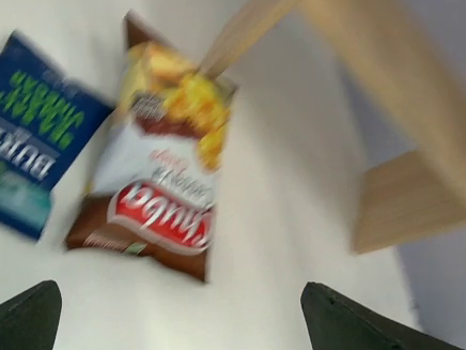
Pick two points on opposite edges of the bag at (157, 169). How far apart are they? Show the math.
Actual size ≈ 22.8 cm
Edge pixels: (137, 254), (184, 58)
Size in pixels = √((184 - 137)² + (254 - 58)²) = 202 px
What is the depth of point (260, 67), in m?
0.707
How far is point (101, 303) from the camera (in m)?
0.437
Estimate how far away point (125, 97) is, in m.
0.454
